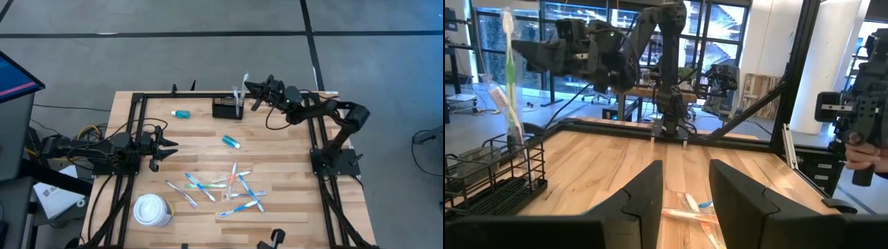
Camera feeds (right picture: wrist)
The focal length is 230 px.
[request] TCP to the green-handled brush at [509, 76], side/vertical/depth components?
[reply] Left: 262 millimeters, up: 9 millimeters, forward: 261 millimeters.
